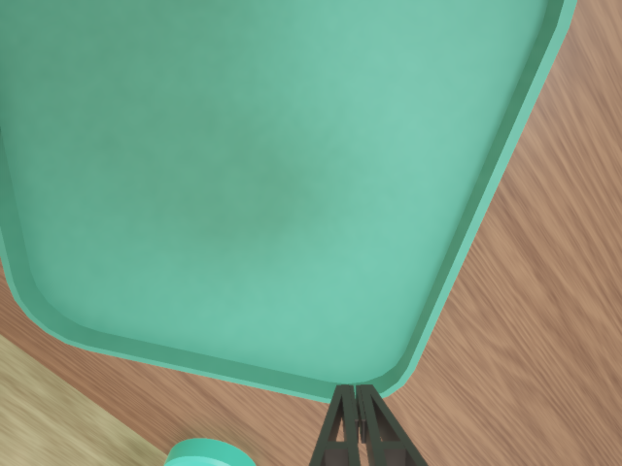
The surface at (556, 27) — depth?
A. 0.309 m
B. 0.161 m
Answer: B.
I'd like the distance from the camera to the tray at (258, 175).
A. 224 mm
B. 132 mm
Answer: A.
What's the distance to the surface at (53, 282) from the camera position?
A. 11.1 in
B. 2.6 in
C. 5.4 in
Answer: A.
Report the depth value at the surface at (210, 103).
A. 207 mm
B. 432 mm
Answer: A.
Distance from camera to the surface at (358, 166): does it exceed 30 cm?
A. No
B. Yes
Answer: A.
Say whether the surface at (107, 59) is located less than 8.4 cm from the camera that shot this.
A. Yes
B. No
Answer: B.
